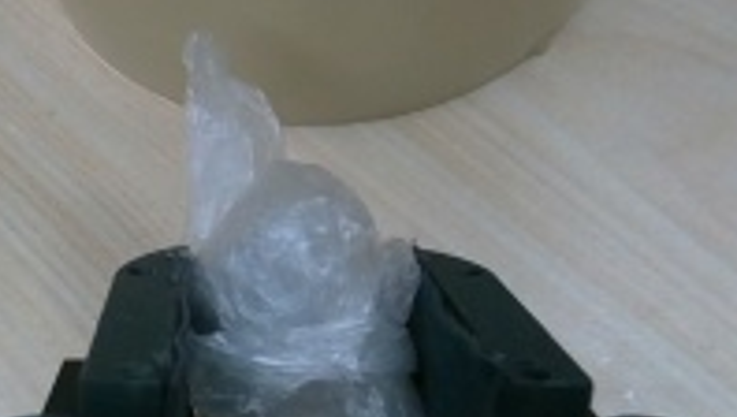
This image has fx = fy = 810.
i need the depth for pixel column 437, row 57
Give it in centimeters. roughly 16.0 centimeters
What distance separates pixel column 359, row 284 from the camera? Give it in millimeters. roughly 93 millimeters
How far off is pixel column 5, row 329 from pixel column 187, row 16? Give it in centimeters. roughly 6.7 centimeters
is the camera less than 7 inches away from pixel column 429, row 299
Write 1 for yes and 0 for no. 1
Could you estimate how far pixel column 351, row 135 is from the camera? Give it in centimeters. roughly 16.9 centimeters
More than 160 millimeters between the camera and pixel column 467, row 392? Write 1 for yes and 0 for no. 0
